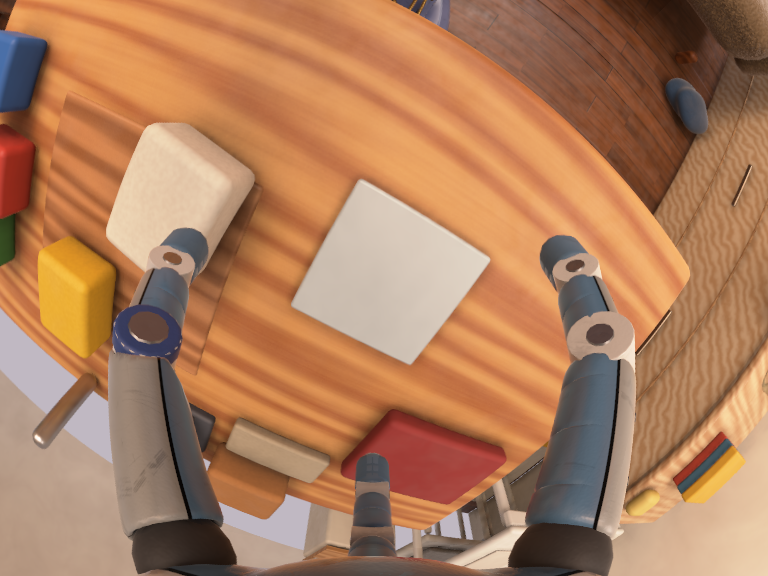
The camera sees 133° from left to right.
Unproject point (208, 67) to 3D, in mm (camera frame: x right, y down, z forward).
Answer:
(-146, -183, 206)

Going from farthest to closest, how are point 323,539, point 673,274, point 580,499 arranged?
point 323,539 > point 673,274 > point 580,499

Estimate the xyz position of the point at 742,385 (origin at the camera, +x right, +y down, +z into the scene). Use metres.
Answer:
(0.938, 0.255, 0.471)

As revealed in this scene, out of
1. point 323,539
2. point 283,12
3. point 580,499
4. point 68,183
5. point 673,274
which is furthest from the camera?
point 323,539

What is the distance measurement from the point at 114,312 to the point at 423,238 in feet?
1.17

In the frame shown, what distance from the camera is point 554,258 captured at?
0.10m

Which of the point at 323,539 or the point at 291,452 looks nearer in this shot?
the point at 291,452

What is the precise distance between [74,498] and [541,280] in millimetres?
3271

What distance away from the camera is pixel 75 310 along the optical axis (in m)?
0.23

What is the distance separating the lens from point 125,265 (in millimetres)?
276

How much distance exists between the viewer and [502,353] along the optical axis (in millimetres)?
323

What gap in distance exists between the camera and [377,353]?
1.054ft

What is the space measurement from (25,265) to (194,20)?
0.41 meters

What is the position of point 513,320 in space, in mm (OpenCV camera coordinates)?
(127, 32, 307)

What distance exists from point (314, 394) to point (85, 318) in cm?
26.5

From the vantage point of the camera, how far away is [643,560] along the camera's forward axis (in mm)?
766

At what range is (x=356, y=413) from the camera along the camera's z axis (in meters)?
0.36

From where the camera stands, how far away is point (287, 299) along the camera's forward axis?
29.6 centimetres

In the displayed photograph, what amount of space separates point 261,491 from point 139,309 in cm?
39.8

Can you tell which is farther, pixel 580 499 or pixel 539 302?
pixel 539 302

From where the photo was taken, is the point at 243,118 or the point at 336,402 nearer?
the point at 243,118

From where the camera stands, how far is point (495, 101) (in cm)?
22.4

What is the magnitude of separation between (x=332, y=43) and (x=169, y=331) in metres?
0.24
